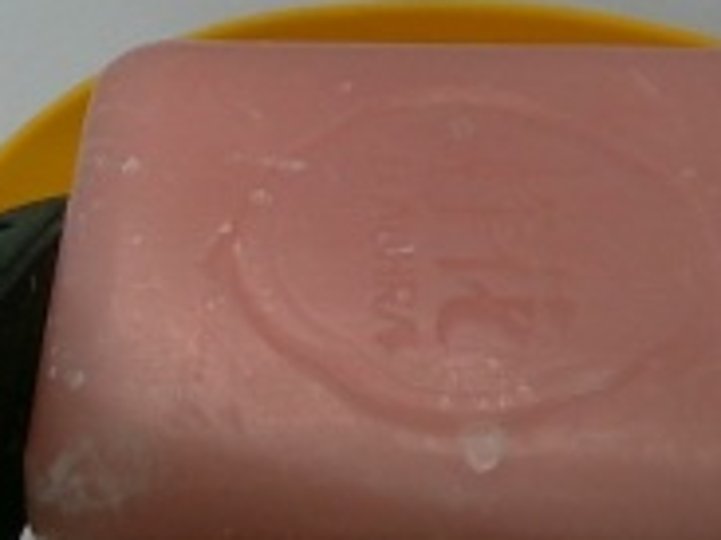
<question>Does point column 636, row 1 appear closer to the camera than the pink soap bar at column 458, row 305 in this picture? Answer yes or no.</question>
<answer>no</answer>
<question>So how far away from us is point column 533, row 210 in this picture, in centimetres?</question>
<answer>7.7 centimetres</answer>
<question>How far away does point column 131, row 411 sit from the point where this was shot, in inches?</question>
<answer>2.8 inches</answer>
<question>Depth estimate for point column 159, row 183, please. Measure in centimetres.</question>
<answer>7.8 centimetres</answer>
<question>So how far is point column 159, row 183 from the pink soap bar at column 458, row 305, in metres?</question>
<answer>0.029 metres</answer>
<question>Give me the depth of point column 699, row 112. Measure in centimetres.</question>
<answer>8.1 centimetres</answer>
